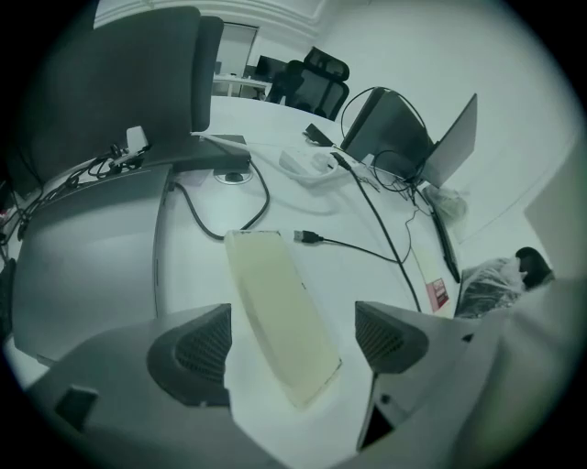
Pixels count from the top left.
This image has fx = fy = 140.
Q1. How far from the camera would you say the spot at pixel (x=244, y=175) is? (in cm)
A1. 21.8

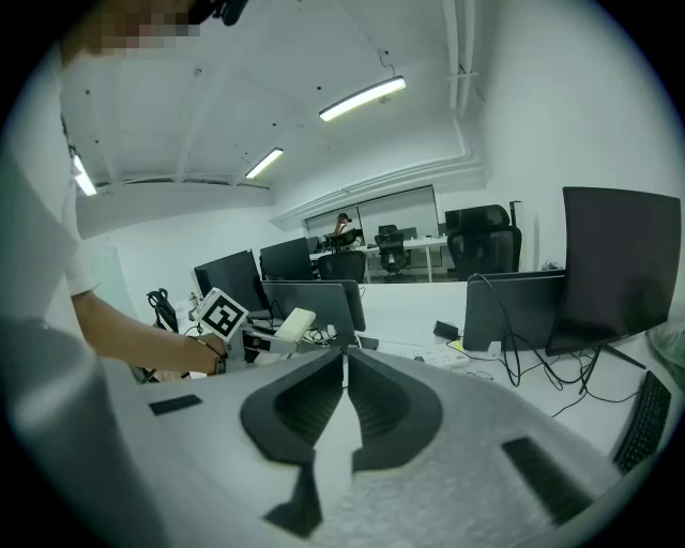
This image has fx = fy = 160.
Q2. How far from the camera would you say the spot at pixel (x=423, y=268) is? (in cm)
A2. 338.9

